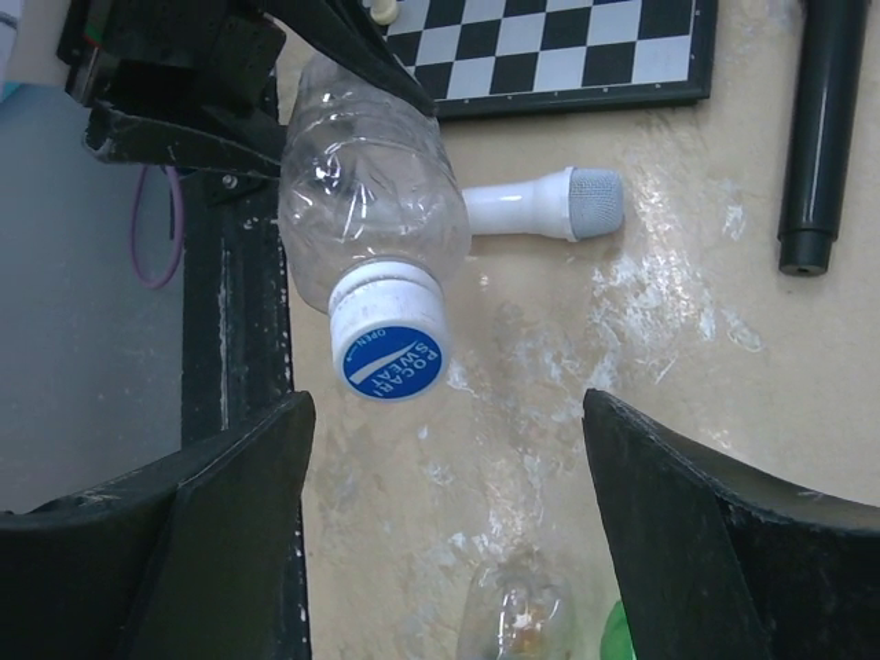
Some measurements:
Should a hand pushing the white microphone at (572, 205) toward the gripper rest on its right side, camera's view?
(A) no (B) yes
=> B
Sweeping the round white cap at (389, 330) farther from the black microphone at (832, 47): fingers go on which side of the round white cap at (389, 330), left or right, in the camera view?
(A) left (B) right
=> B
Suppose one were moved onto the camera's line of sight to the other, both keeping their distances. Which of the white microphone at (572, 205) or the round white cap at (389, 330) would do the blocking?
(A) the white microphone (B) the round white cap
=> B
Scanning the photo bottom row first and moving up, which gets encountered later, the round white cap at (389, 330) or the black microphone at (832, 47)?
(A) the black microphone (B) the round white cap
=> A
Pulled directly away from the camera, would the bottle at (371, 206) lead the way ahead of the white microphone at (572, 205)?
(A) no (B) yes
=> A
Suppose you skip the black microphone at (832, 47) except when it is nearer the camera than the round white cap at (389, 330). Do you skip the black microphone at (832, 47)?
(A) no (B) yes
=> B
